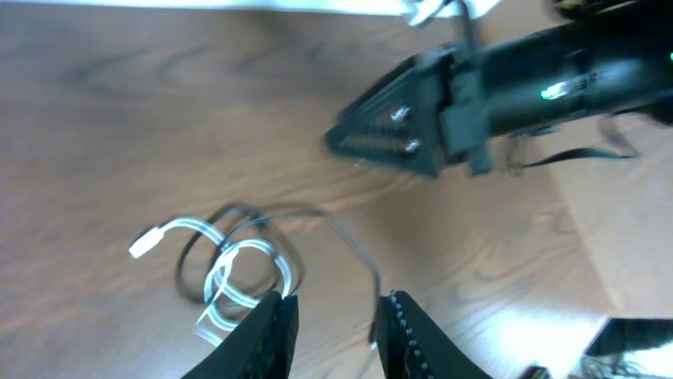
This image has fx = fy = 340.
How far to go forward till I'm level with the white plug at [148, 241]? 0.241 m
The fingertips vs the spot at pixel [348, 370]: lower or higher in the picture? Higher
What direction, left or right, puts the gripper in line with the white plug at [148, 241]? Left
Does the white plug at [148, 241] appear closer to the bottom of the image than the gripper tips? No
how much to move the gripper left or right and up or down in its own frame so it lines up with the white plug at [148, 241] Left 0.210 m; down 0.144 m
